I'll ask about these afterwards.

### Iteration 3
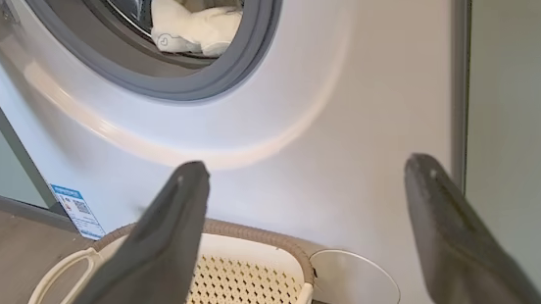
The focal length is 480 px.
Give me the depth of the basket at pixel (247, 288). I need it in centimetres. 62 centimeters
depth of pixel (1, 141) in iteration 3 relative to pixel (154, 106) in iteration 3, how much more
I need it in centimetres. 20 centimeters

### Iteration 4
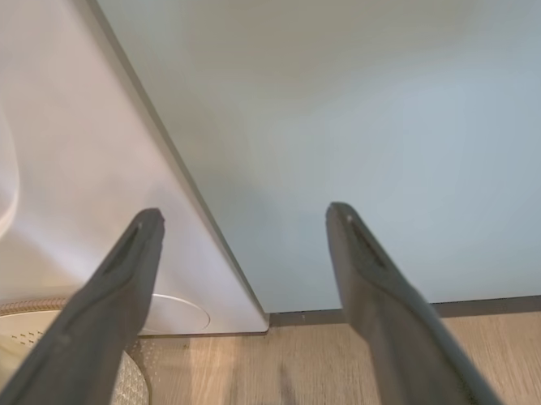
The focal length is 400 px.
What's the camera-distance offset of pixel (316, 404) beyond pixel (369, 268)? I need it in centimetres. 36 centimeters
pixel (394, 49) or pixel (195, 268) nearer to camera pixel (394, 49)
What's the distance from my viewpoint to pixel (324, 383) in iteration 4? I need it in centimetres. 46 centimeters
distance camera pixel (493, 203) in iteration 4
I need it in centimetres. 29 centimeters
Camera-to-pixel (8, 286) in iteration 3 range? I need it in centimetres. 83 centimeters
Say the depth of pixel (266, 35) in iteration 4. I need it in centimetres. 19 centimeters
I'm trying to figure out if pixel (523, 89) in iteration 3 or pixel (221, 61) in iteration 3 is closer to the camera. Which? pixel (523, 89) in iteration 3
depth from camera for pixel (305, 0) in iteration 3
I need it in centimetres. 37 centimeters
